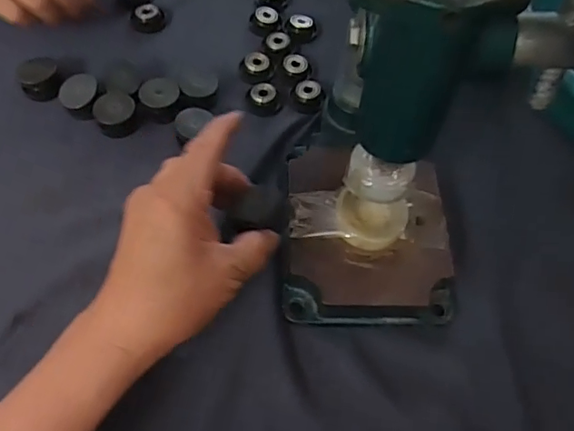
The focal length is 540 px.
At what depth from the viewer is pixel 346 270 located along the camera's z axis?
13.75 inches

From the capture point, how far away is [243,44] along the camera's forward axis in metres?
0.50

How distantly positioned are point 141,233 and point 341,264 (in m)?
0.14

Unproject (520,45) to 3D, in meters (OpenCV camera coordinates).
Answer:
(0.113, -0.082, 0.258)

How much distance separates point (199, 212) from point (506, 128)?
287 mm

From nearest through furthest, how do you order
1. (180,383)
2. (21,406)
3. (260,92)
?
(21,406) → (180,383) → (260,92)

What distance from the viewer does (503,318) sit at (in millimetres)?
361

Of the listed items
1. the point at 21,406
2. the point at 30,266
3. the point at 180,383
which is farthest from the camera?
the point at 30,266

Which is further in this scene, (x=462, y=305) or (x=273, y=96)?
(x=273, y=96)

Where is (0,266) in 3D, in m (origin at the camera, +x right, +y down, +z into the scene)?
(-0.196, 0.035, 0.366)

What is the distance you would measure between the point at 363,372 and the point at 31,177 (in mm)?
284

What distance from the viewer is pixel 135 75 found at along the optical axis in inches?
17.92

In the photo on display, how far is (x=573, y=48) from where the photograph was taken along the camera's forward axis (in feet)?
0.85

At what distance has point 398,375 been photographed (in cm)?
34.4

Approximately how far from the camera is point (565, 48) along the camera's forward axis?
10.23 inches

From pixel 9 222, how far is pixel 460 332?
32.7 cm

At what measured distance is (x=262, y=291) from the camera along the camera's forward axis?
14.18 inches

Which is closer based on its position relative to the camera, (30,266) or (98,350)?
(98,350)

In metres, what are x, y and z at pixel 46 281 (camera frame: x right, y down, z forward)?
(-0.162, 0.045, 0.362)

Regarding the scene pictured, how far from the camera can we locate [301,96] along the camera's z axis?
46.3 cm

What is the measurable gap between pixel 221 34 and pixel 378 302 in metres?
0.31

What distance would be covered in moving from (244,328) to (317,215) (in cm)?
9.0

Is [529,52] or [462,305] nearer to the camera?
[529,52]
